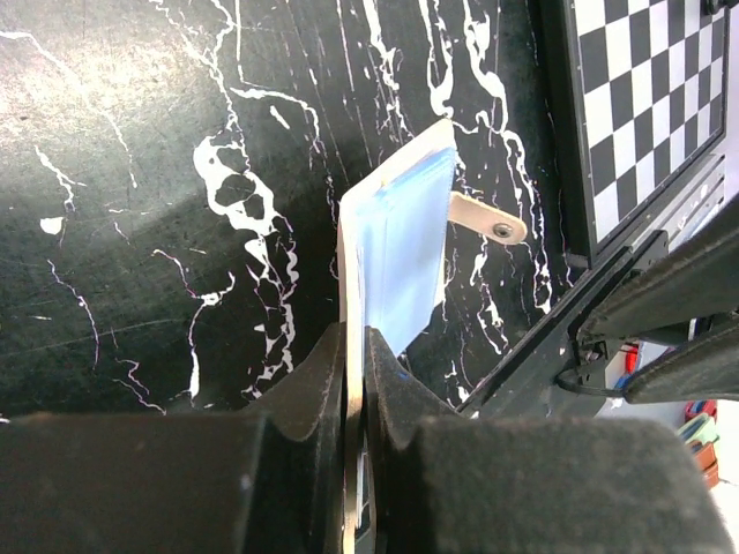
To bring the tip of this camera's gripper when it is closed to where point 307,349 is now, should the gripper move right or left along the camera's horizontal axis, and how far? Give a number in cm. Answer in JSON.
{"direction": "left", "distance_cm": 2.3}

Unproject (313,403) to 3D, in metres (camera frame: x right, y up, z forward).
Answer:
(-0.009, -0.023, 0.084)

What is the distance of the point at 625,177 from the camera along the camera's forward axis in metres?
0.347

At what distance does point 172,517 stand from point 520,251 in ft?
1.001

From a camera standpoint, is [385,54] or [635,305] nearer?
[635,305]

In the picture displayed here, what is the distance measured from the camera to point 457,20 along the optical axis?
239 mm

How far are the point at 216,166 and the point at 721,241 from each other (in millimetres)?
164

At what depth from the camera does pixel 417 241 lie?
18.8cm

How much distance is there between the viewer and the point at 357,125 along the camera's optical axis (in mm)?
208

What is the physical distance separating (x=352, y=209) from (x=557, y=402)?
12.21 inches

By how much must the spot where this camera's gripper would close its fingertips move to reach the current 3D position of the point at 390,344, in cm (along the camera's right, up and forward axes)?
(1.5, -1.0, 5.1)

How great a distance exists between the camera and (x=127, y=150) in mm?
150

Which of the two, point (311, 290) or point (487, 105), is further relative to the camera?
point (487, 105)

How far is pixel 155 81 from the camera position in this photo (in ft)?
0.501

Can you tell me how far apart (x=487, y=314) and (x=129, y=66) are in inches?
9.25

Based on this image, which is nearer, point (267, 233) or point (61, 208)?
point (61, 208)

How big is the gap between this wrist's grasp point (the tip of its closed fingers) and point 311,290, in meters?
0.061

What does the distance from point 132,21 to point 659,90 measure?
39.2 centimetres

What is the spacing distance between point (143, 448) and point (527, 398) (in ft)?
1.171

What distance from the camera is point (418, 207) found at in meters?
0.178

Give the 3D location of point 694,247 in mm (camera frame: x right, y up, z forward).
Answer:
(95, 10, 128)

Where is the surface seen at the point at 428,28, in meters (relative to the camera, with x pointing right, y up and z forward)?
(0.034, 0.128, 0.227)

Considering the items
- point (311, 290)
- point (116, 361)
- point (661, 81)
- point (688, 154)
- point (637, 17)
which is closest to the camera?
point (116, 361)

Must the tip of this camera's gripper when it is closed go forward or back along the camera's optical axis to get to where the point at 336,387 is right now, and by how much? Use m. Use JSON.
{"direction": "back", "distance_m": 0.051}

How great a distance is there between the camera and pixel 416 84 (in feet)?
0.744

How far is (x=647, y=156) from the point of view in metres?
0.367

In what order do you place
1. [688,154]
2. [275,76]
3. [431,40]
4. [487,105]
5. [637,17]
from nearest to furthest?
1. [275,76]
2. [431,40]
3. [487,105]
4. [637,17]
5. [688,154]
